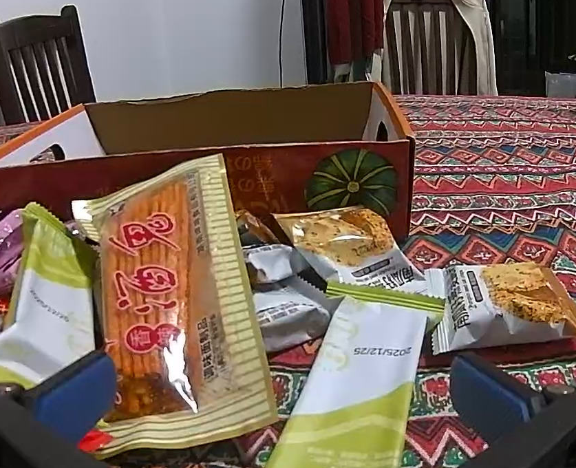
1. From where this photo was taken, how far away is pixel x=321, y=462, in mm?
157 mm.
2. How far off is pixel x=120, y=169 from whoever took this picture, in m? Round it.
0.32 m.
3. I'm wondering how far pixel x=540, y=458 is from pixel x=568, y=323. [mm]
174 mm.
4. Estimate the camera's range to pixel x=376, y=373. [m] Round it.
0.19 m.
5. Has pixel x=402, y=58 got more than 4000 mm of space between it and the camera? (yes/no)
No.
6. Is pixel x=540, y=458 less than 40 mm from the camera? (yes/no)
No.
